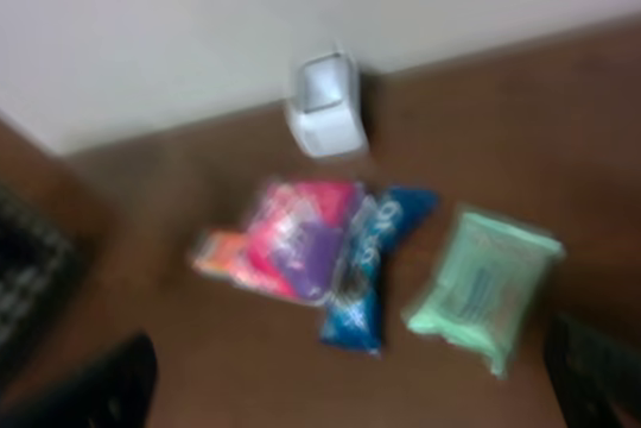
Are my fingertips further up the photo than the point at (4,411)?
Yep.
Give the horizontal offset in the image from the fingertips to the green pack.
I need to move sideways to line up with the green pack, and the move is 103 millimetres to the right.
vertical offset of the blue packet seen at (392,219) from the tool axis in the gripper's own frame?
The gripper's vertical error to the blue packet seen at (392,219), expressed in its own frame, is 97 millimetres down.
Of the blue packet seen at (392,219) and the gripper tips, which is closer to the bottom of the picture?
The gripper tips are closer to the bottom edge than the blue packet seen at (392,219).
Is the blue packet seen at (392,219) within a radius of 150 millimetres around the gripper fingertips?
Nope.
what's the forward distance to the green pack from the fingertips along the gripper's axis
Ignoring sideways offset, the green pack is ahead of the fingertips along the tool axis by 176 millimetres.
